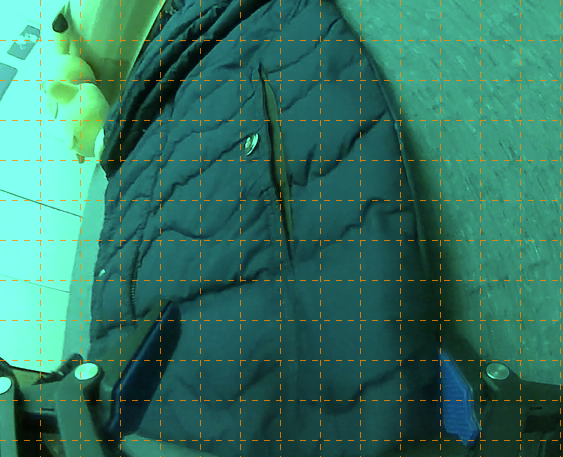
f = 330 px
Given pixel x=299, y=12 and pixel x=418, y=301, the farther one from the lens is pixel x=299, y=12.
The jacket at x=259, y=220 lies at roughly 161 mm from the camera.
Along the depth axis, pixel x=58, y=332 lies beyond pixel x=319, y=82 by 1060 mm.
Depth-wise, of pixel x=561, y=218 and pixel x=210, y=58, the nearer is pixel x=561, y=218.
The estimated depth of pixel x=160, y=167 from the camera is 289 mm.
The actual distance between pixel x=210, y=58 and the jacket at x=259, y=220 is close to 213 mm.
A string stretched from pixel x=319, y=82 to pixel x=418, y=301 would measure 119 mm.
